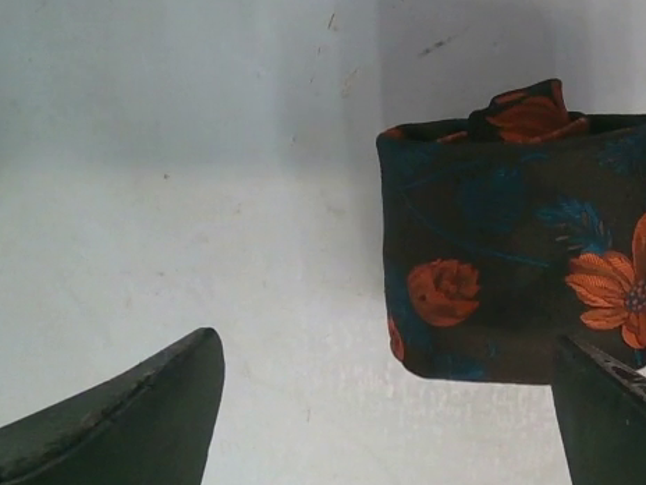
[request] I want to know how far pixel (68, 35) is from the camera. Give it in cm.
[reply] 21.6
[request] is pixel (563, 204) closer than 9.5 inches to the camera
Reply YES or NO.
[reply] YES
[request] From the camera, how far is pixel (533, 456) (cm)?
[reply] 23.2
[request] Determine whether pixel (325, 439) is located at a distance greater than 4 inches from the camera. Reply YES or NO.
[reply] YES
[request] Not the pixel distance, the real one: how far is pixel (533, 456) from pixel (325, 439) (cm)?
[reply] 8.6
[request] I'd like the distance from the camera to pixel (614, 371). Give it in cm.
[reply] 10.6
